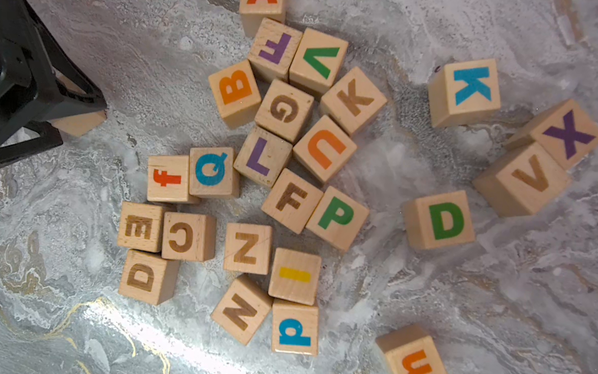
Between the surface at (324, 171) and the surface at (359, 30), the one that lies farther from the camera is the surface at (359, 30).
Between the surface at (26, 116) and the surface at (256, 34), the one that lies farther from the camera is the surface at (256, 34).
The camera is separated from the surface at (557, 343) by 243 millimetres.
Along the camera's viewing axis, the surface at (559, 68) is 266 millimetres out.
